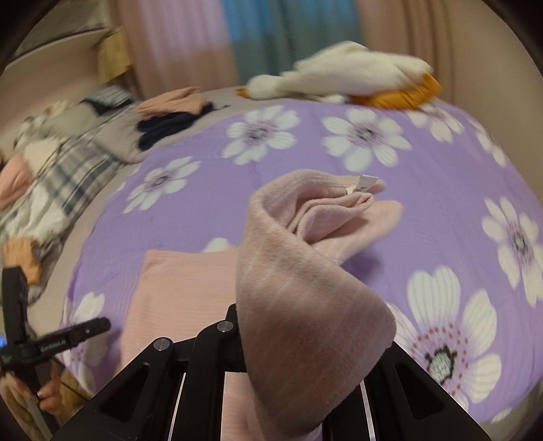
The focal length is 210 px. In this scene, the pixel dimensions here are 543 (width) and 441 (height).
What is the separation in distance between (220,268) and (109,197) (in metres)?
0.610

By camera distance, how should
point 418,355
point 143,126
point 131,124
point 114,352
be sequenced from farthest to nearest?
point 131,124 > point 143,126 > point 114,352 > point 418,355

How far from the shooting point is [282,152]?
0.487m

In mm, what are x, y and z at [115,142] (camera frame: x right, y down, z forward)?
(-701, -409, 688)

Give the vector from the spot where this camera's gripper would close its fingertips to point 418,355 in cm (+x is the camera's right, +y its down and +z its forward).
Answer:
(16.1, 9.8, 2.9)

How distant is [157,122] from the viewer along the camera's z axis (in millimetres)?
639

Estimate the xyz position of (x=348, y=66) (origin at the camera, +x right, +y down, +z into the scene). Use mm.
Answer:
(231, -502, 449)

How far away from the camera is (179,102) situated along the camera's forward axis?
0.619 m

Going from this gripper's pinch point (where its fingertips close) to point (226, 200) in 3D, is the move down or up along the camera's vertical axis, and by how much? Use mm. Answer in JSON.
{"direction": "up", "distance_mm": 101}

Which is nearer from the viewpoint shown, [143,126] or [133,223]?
[133,223]

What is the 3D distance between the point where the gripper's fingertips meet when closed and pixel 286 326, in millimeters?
71

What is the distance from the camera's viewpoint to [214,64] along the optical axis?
1032mm

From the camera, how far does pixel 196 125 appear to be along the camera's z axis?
2.163ft

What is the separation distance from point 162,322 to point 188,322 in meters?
0.044

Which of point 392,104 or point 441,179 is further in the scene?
point 392,104

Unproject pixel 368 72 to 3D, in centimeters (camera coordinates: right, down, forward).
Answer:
(29.2, -48.2, 43.8)

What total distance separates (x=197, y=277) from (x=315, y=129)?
45.9 centimetres

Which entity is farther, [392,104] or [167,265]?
[392,104]

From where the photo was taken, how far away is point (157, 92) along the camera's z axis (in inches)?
45.33

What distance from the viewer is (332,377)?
0.050 metres

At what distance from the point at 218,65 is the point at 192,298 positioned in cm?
146.2

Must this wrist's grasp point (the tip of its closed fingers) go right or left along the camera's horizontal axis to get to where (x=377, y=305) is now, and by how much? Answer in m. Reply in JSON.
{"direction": "right", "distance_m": 0.032}

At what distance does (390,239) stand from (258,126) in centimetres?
49.4

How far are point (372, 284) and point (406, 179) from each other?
0.808 feet

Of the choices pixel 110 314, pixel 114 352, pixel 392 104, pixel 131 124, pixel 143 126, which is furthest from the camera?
pixel 131 124

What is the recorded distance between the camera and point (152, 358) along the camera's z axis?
0.183ft

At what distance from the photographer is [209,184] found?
1.545 feet
